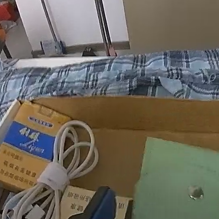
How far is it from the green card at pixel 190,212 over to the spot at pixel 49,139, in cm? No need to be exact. 16cm
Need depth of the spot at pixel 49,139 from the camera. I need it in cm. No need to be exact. 23cm
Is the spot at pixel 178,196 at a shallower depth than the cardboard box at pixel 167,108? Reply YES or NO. YES
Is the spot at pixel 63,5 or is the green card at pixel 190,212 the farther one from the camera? the spot at pixel 63,5
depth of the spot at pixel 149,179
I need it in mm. 119mm
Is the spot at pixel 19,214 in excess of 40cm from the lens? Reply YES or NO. NO
